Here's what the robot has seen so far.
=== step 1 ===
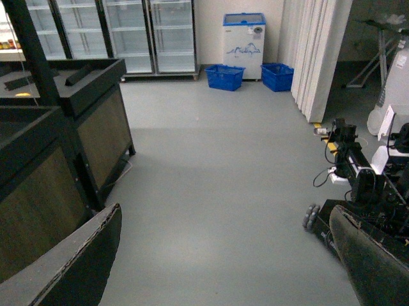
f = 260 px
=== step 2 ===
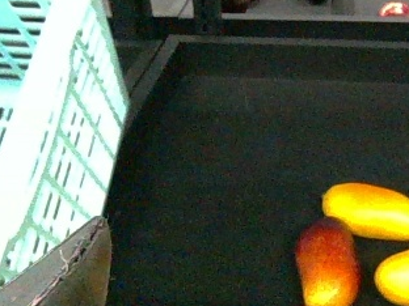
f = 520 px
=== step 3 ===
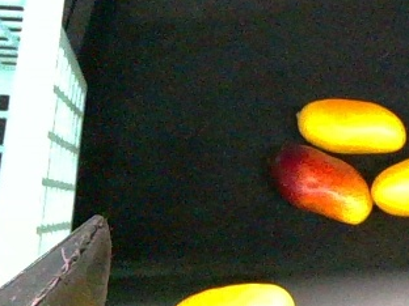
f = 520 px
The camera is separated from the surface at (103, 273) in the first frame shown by 8.6 cm.
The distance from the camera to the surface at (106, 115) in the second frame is 39.8 cm.
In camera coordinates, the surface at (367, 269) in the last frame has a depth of 47.9 cm.
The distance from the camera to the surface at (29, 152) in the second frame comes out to 26.5 cm.
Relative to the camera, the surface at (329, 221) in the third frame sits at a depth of 51.8 cm.
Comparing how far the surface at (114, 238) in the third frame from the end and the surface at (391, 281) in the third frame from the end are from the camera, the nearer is the surface at (391, 281) in the third frame from the end.
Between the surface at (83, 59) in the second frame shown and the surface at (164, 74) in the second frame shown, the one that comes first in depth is the surface at (83, 59) in the second frame shown.
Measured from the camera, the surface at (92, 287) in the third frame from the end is 8.0 cm away.
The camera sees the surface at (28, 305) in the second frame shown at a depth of 8.0 cm.
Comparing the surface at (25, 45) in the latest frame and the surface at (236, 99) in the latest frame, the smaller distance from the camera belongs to the surface at (25, 45) in the latest frame.
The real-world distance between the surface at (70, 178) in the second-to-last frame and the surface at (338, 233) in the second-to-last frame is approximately 32.2 cm.
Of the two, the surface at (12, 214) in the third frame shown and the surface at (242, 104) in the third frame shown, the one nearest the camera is the surface at (12, 214) in the third frame shown.
